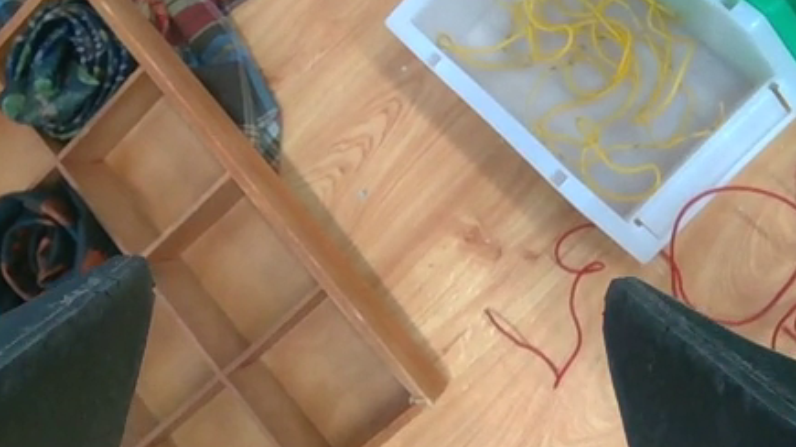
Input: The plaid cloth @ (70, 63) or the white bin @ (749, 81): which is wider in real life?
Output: the white bin
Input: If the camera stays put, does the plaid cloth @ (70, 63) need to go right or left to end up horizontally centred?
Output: right
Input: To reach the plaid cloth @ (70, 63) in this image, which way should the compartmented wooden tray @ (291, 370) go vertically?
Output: up
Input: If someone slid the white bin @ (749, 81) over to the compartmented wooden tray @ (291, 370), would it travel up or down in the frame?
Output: down
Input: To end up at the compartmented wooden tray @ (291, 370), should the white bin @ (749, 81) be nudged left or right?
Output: left
